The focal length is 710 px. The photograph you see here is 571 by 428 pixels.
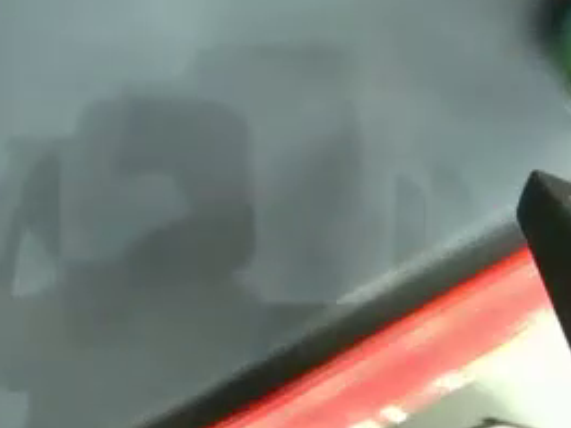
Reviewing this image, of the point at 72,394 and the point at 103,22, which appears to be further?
the point at 103,22

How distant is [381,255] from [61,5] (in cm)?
11.9

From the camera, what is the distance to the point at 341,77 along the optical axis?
207 millimetres

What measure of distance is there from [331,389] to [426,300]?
0.034 meters

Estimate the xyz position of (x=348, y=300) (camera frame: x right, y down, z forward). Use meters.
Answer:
(0.016, 0.023, 0.185)

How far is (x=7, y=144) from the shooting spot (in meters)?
0.192

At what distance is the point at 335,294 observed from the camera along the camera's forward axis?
0.186 meters

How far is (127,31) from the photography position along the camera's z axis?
206mm

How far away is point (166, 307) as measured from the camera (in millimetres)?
181

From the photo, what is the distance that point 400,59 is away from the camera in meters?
0.211

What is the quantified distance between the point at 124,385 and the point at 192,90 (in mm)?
84

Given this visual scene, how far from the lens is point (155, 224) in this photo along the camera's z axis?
0.188m

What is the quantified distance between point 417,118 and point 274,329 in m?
0.072

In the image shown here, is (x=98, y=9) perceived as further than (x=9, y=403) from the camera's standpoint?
Yes

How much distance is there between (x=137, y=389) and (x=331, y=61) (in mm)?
106

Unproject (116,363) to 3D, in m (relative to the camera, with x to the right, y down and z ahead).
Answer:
(-0.043, 0.038, 0.174)

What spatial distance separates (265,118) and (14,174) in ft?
0.235

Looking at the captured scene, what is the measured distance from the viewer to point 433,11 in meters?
0.217

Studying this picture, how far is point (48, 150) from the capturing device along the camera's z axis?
192mm

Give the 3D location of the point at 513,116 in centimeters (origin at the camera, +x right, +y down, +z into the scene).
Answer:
(6.2, -2.7, 20.7)
